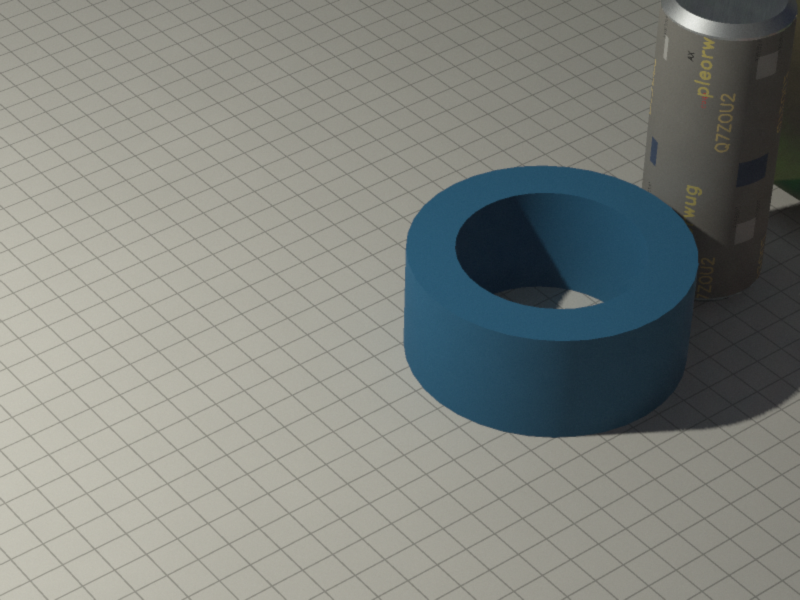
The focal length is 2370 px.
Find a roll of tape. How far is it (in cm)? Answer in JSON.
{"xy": [546, 348], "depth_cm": 88.7}
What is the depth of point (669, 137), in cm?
93.8
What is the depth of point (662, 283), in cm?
91.3
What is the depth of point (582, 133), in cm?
107.9
